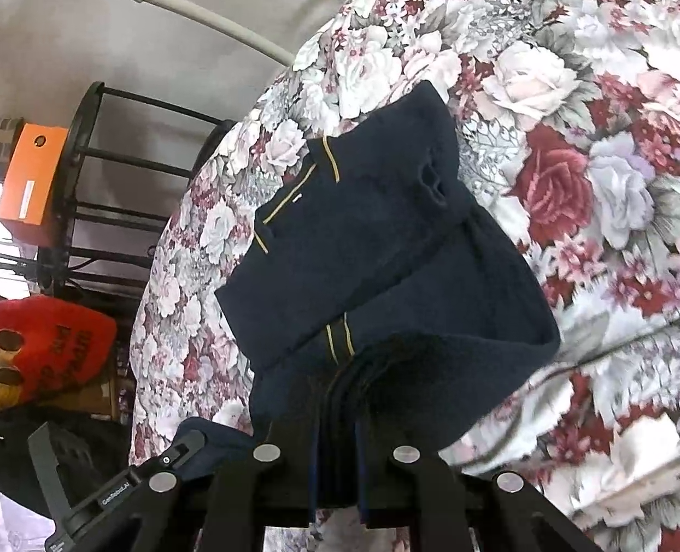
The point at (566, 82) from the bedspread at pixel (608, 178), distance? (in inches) 3.3 inches
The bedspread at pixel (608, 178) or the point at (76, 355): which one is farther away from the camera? the point at (76, 355)
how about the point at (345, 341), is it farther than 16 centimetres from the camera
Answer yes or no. yes
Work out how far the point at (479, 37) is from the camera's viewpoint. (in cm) 22.2 centimetres
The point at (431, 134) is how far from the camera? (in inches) 9.6 inches
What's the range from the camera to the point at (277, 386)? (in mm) 360 millimetres
